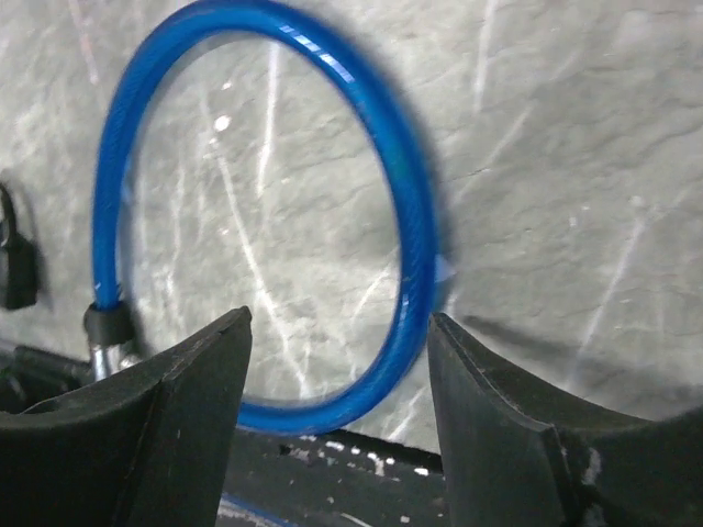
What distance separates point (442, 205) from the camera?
147 mm.
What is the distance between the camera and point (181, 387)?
91 mm.
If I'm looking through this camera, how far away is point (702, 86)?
103 mm.
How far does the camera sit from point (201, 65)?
188 mm.
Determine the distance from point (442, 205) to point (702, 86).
69 mm.
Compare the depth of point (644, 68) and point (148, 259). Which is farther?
Point (148, 259).
